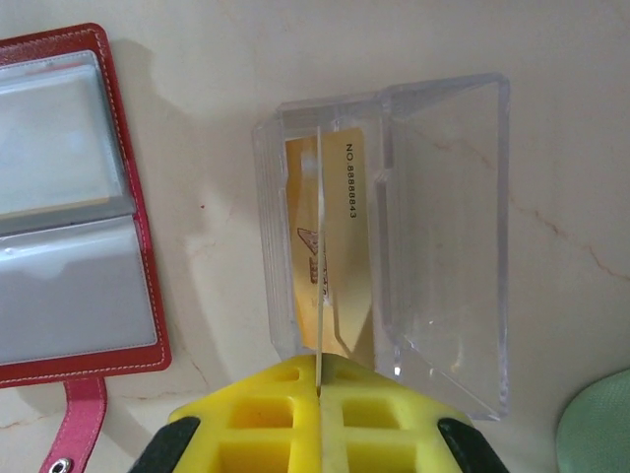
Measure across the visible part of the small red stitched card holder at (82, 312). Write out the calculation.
Real size ≈ 15.7 cm
Edge pixels: (50, 32), (85, 377)
Size in pixels = √((85 − 50)² + (377 − 32)²) = 347 px
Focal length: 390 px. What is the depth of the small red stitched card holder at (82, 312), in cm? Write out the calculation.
Distance = focal length × real size / size in pixels = 390 × 15.7 / 347 = 17.6 cm
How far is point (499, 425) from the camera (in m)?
0.18
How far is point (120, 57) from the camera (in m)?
0.17
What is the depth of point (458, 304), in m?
0.17
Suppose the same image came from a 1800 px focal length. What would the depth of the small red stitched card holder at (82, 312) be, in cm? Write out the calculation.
Distance = focal length × real size / size in pixels = 1800 × 15.7 / 347 = 81.4 cm
